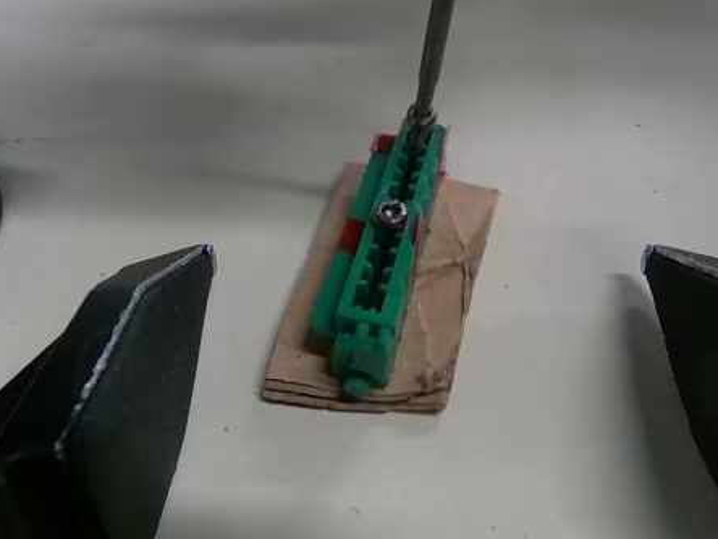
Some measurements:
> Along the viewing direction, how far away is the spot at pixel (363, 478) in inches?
4 in
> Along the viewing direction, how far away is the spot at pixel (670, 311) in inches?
4 in
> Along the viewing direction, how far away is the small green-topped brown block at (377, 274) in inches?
4 in
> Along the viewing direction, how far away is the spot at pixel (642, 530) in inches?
3 in
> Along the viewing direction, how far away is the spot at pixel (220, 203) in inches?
5 in
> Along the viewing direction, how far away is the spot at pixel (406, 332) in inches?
4 in
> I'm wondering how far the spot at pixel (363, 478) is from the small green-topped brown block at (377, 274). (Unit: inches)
1 in
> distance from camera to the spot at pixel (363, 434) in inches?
4 in
